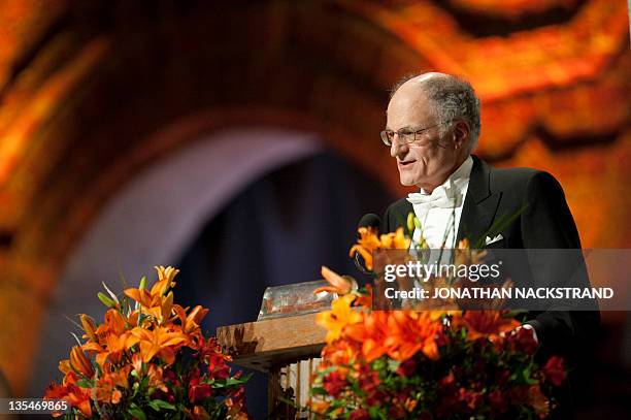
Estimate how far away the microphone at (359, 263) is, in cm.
815.3
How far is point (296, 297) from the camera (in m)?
8.23
